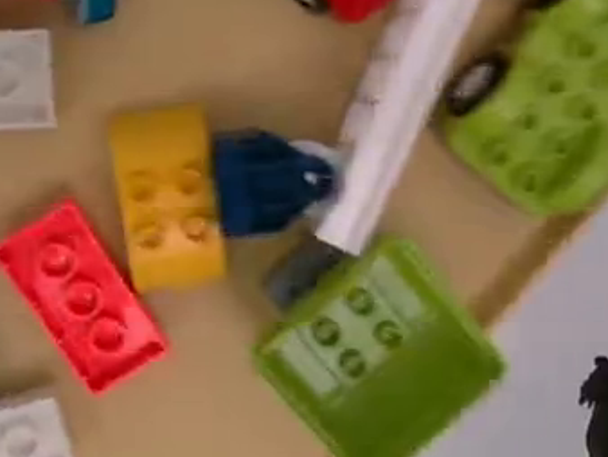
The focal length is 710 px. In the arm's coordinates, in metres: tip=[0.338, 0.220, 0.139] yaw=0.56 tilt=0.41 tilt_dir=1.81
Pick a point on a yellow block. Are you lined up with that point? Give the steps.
Yellow block: at (166, 197)
Spot straight below the gripper: (188, 231)
Error right in the picture ≈ -0.008 m
Error up in the picture ≈ 0.012 m
Picture right, in the arm's axes = (cos(yaw), sin(yaw)) = (cos(0.56), sin(0.56)) = (0.847, 0.531)
Picture up, in the arm's axes = (-sin(yaw), cos(yaw)) = (-0.531, 0.847)
Move = error right * picture right + error up * picture up = -0.008 * (0.847, 0.531) + 0.012 * (-0.531, 0.847) = (-0.013, 0.006) m
Target = tip + move = (0.338, 0.220) + (-0.013, 0.006) = (0.325, 0.226) m
Length of the move = sqrt((-0.013)^2 + 0.006^2) = 0.014 m
Lined up (within 0.02 m)? 0.014 < 0.02, so yes
